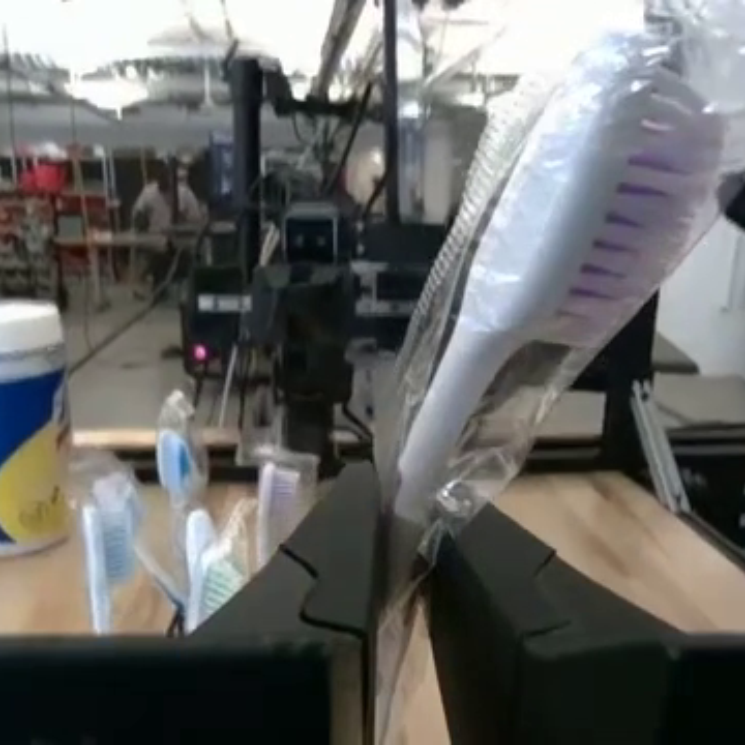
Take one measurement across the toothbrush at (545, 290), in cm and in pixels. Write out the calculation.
Actual span: about 1.9 cm
Endpoints: (474, 255), (613, 324)
Span in pixels = sqrt((613 - 474)^2 + (324 - 255)^2) = 155 px
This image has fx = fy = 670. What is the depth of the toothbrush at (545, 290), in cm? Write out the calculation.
Depth = focal length * actual span / span in pixels = 670 * 1.9 / 155 = 8.2 cm
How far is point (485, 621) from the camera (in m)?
0.07
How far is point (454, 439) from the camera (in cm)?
8.9
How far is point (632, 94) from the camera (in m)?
0.07
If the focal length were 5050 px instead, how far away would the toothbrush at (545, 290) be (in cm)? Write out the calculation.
Depth = focal length * actual span / span in pixels = 5050 * 1.9 / 155 = 61.9 cm
